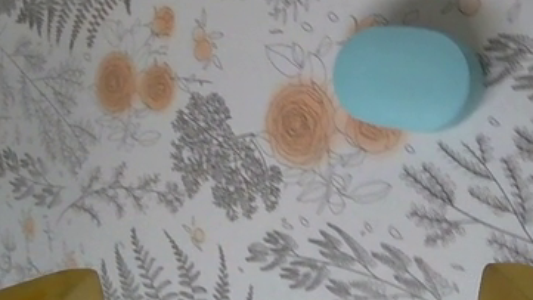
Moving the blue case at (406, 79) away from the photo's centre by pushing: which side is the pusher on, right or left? Left
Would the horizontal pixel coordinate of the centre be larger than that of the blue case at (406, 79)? No
